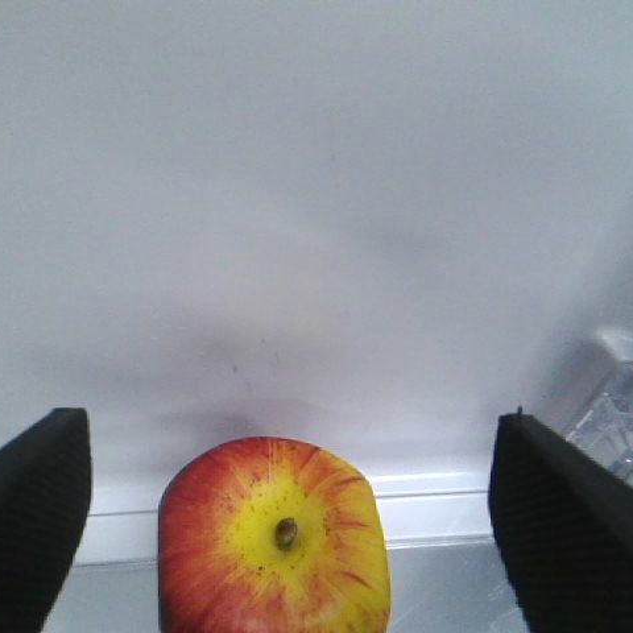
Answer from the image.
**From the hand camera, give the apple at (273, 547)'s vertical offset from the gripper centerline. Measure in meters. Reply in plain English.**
Nudge it 0.058 m down.

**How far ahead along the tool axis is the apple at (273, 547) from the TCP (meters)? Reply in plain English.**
Close to 0.041 m.

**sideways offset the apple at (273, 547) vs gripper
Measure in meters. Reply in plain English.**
Something like 0.006 m left.

